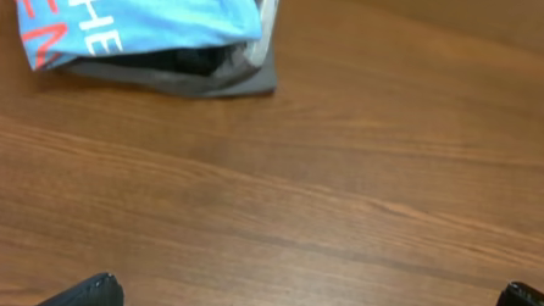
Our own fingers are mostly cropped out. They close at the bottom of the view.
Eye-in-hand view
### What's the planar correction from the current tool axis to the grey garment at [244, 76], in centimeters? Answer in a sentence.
In gripper coordinates, pointing the fingers straight at the grey garment at [244, 76] calls for a shift of 8.4 cm left and 5.2 cm down.

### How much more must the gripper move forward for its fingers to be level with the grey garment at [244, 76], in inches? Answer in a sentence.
The forward offset of the grey garment at [244, 76] from the gripper's fingertips along the tool axis is 16.0 in.

